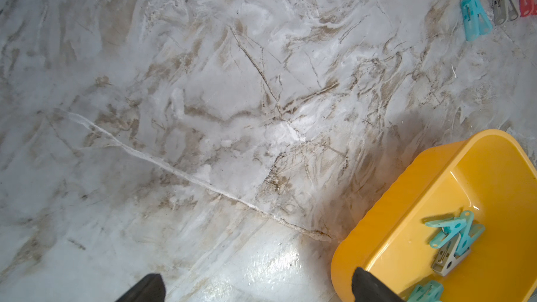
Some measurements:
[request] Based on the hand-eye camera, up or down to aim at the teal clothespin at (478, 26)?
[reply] up
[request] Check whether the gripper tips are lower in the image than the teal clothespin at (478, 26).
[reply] yes
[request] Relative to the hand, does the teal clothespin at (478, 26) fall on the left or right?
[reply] right
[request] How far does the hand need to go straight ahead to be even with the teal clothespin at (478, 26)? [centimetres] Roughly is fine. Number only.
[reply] 26
